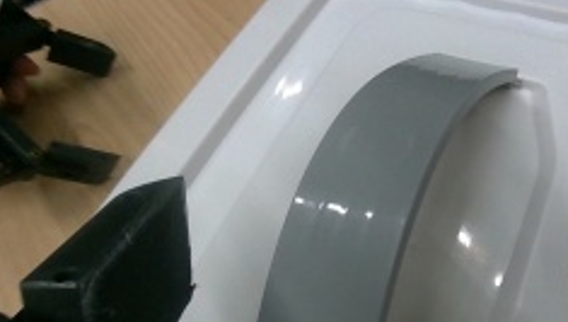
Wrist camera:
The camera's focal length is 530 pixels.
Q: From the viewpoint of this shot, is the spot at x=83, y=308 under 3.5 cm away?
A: Nope.
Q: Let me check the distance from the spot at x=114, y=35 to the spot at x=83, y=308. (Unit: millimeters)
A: 385 mm.
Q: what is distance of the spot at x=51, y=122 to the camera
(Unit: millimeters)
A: 373 mm.
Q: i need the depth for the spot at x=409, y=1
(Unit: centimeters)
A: 20.4 cm.
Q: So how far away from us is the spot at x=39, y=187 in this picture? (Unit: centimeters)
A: 34.0 cm.
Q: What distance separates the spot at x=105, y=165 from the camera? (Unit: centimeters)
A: 31.8 cm.
